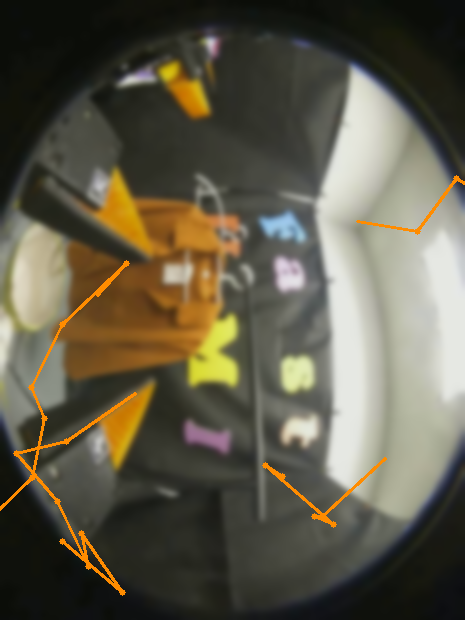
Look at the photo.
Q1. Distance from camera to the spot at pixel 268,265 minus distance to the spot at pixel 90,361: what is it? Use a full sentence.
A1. From the camera, the spot at pixel 268,265 is more distant than the spot at pixel 90,361 by 77.3 cm.

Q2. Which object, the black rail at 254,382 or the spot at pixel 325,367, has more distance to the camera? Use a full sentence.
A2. Between the black rail at 254,382 and the spot at pixel 325,367, the more distant from the lens is the spot at pixel 325,367.

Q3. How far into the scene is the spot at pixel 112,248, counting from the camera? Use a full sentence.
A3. The camera sees the spot at pixel 112,248 at a depth of 11.0 cm.

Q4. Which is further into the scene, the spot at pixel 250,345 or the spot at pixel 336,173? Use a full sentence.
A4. Of the spot at pixel 250,345 and the spot at pixel 336,173, the more distant from the viewpoint is the spot at pixel 336,173.

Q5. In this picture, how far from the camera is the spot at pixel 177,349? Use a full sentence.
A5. The camera depth at the spot at pixel 177,349 is 49.4 cm.

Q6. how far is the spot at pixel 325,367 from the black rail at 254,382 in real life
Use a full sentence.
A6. The estimated distance from the spot at pixel 325,367 to the black rail at 254,382 is 93.5 cm.

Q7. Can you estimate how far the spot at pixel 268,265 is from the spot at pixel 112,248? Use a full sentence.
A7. The real-world distance between the spot at pixel 112,248 and the spot at pixel 268,265 is approximately 118.8 cm.

